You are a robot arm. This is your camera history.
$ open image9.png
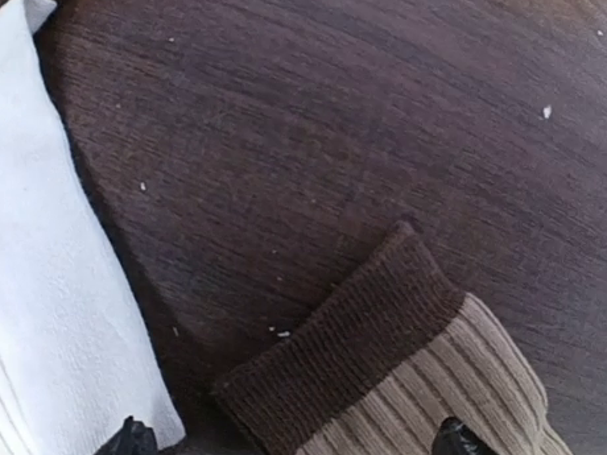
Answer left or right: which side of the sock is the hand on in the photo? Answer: left
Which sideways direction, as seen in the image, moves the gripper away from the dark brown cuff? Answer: left
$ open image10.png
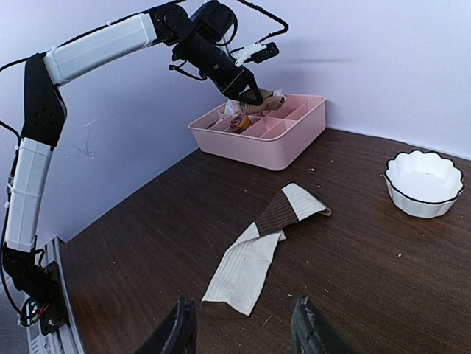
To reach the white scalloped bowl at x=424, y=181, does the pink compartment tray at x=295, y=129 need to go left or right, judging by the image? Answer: right
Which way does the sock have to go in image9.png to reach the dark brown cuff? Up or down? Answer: up
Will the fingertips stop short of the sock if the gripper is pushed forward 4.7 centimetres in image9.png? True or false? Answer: False.
